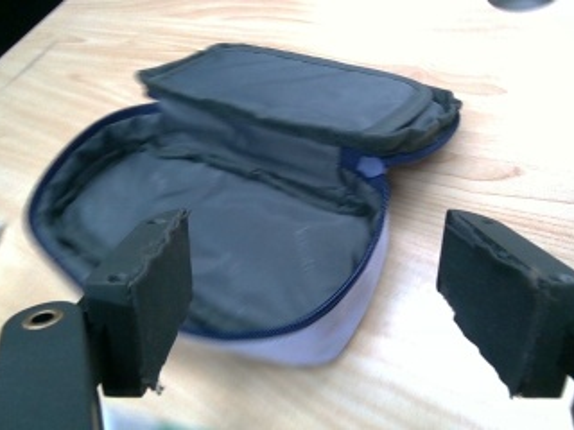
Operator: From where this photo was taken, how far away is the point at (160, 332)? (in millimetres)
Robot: around 78 millimetres
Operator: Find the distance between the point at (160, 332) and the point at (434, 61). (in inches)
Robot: around 10.4 inches
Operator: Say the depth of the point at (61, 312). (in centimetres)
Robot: around 6.6 centimetres
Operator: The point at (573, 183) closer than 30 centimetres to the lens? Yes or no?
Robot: yes
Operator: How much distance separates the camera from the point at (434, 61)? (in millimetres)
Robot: around 271 millimetres
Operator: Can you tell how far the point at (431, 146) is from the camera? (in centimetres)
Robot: around 19.8 centimetres
